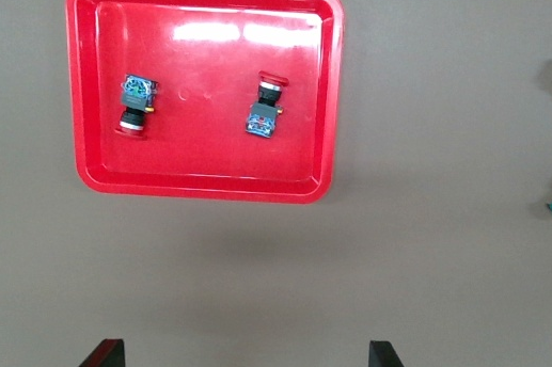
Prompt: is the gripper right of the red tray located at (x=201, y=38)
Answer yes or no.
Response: Yes

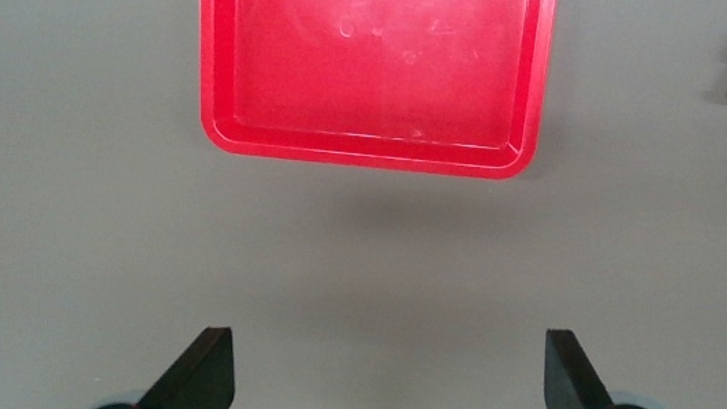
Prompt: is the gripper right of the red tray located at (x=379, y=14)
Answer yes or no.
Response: Yes

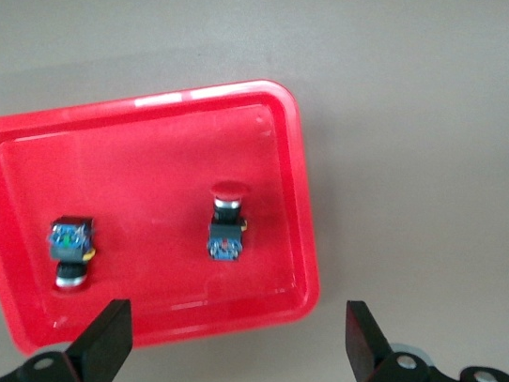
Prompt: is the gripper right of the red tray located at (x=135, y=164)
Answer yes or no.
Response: Yes

